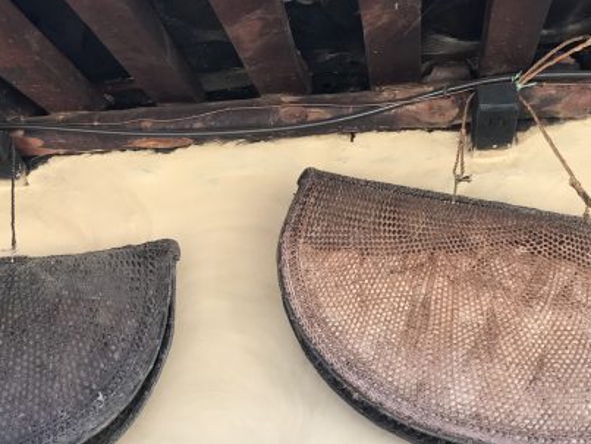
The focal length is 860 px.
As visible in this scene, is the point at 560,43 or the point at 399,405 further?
the point at 560,43

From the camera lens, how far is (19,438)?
1.46 metres

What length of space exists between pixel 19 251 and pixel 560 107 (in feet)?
3.87

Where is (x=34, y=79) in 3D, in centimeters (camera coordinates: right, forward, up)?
(-54, 175, 29)

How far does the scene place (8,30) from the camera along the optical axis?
1572 mm

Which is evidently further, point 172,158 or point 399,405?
point 172,158

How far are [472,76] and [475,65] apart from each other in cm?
2

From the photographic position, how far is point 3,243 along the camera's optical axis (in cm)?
187

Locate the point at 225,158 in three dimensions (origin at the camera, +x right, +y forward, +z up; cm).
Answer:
(-15, 188, 14)

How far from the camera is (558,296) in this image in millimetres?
1558

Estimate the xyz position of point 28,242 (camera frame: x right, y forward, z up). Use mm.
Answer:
(-588, 1859, -45)

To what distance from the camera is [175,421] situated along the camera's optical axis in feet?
5.33

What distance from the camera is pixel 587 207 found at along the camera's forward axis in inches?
63.6

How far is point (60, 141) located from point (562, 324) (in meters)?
1.12

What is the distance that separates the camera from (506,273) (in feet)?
5.17

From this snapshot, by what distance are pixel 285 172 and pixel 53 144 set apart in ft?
1.74

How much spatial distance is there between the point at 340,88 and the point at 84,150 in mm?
592

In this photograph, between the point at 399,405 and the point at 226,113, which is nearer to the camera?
the point at 399,405

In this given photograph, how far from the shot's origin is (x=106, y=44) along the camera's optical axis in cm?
162

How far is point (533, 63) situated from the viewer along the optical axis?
1760 mm

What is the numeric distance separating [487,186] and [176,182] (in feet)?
2.15
